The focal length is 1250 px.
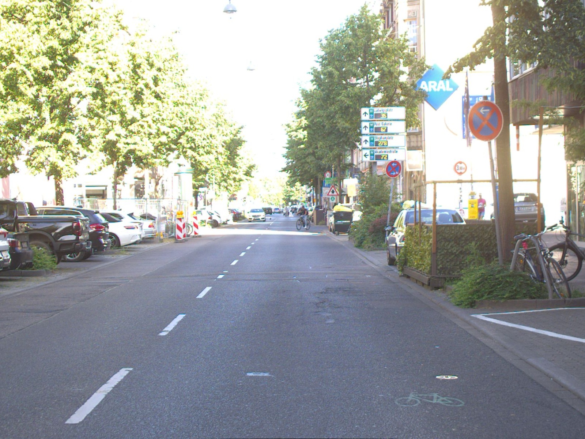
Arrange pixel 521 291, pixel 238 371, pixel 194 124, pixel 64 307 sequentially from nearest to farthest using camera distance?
pixel 238 371 → pixel 521 291 → pixel 64 307 → pixel 194 124

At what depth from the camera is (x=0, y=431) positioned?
8.50 m

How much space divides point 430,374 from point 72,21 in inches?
791

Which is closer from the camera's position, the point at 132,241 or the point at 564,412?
the point at 564,412

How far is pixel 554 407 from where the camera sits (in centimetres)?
958

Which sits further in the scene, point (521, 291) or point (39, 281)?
point (39, 281)

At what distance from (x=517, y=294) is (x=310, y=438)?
389 inches

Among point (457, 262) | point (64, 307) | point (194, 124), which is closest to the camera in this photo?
point (64, 307)

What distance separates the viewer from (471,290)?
18929 mm

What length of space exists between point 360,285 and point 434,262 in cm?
209

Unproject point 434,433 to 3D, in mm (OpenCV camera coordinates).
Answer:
(961, 1432, 8448)

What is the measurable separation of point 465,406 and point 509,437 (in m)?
1.17

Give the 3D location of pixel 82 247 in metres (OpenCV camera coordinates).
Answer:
(-5.42, 0.73, 32.35)

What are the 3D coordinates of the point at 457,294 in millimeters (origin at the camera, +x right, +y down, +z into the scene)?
(2757, 1248, 20936)

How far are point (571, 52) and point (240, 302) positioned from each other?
21.4ft

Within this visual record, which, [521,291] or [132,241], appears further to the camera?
[132,241]

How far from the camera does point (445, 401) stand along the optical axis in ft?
32.1

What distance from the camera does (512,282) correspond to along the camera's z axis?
17.7m

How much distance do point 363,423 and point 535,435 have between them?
1.20m

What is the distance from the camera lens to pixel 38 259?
2795cm

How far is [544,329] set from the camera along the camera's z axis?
15030 millimetres

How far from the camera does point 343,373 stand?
11307 mm

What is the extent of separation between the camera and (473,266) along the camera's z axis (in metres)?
21.7
